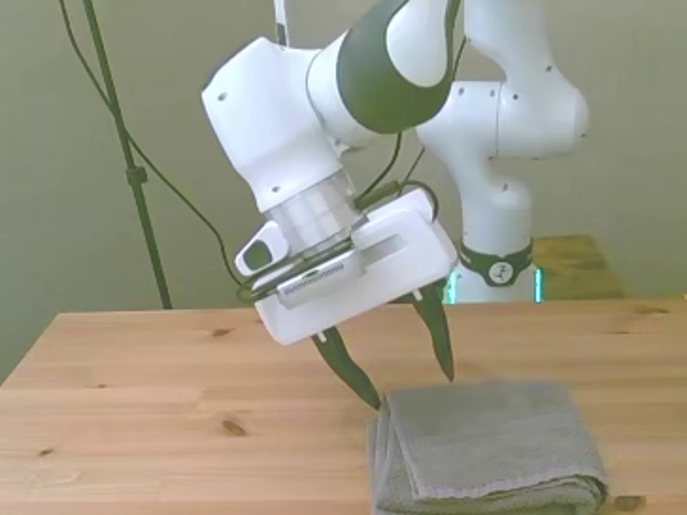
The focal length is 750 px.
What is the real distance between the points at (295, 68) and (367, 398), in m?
0.317
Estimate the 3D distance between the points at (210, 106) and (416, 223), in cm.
20.1
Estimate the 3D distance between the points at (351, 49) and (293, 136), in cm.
8.7
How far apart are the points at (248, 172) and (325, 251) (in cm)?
9.6
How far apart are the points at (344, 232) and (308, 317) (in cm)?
9.5
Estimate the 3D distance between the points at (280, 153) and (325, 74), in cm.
7.8
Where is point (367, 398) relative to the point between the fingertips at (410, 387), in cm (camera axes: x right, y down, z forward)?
-4.4, 1.2, 0.5
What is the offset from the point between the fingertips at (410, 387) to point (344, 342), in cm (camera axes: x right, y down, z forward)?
-6.6, -4.5, -0.2
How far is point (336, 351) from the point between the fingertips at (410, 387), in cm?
8.2
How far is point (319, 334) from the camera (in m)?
0.735
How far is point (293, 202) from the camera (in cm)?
64.7
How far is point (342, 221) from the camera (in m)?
0.659
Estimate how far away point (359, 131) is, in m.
0.653
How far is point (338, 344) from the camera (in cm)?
73.5
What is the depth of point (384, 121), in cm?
61.7
